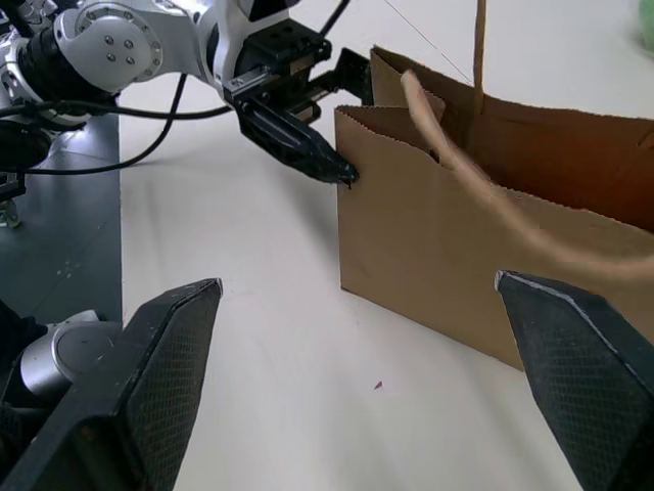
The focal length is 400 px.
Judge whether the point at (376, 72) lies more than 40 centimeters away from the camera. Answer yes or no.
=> no
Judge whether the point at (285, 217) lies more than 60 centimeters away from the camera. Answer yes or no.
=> no
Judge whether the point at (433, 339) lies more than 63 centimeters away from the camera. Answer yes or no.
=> no
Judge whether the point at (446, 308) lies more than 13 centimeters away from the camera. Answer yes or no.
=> yes
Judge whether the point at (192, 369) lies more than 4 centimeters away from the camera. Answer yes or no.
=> yes
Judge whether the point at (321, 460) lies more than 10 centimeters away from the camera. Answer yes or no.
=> yes
